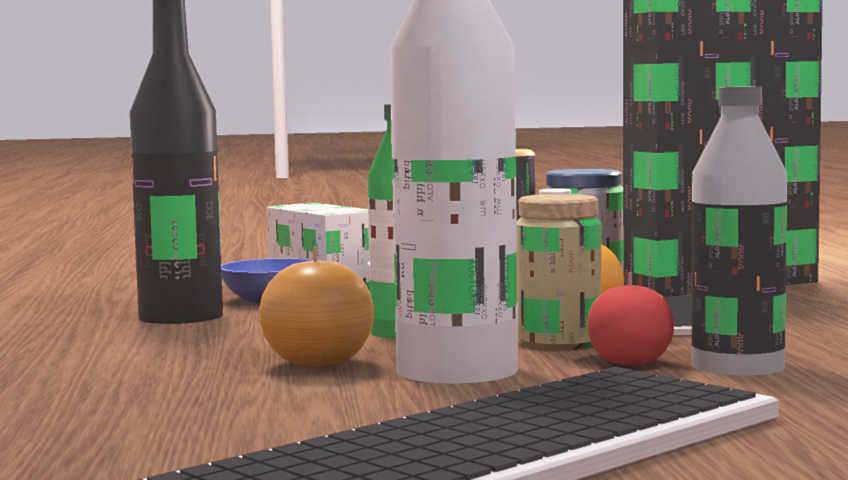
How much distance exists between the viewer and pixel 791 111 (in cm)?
135.0

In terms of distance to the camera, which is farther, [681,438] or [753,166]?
[753,166]

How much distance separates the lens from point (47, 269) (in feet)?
5.218

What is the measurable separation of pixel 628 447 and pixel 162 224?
585 mm

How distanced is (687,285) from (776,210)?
1.207 ft

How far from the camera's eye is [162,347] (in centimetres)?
110.6

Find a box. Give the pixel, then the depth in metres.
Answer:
(321, 232), 1.373 metres

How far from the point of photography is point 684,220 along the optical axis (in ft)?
4.299

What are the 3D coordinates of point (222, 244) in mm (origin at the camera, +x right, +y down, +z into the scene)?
(-264, 6, 1805)

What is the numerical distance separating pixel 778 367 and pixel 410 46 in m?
0.343

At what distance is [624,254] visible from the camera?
135.2cm

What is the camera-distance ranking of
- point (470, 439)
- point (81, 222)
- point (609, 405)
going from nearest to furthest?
1. point (470, 439)
2. point (609, 405)
3. point (81, 222)

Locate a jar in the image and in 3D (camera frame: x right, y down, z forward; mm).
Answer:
(557, 269), at (102, 23, 1051)

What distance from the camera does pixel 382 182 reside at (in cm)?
111.3

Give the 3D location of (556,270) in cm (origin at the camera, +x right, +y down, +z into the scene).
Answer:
(10.1, 2.3, 105.1)

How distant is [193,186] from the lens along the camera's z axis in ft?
3.956

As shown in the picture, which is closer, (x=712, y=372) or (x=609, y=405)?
(x=609, y=405)

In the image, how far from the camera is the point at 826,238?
1.748 metres

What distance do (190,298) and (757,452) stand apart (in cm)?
59.8
